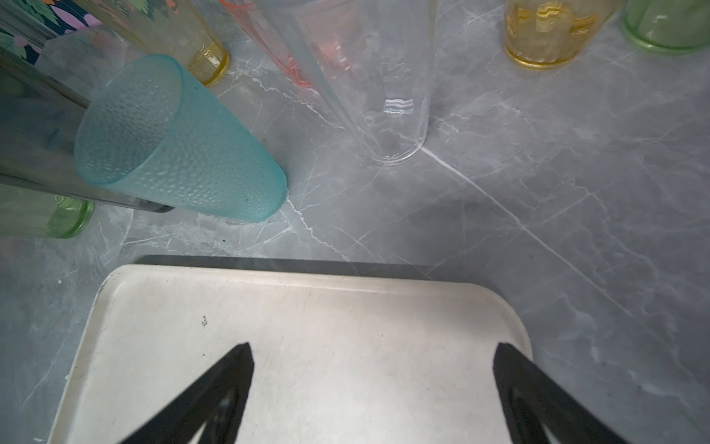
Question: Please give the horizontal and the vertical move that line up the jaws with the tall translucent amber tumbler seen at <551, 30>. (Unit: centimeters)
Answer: It needs 12.8 centimetres to the right and 11.7 centimetres up.

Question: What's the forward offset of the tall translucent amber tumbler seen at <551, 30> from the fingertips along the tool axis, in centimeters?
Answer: Still 14.7 centimetres.

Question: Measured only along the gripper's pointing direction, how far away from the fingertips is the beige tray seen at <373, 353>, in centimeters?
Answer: 5.5 centimetres ahead.

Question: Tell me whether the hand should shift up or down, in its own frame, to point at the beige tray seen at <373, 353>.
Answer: In the gripper frame, the vertical direction toward the beige tray seen at <373, 353> is down.

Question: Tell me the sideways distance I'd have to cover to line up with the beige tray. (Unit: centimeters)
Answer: Just about 0.3 centimetres to the right.

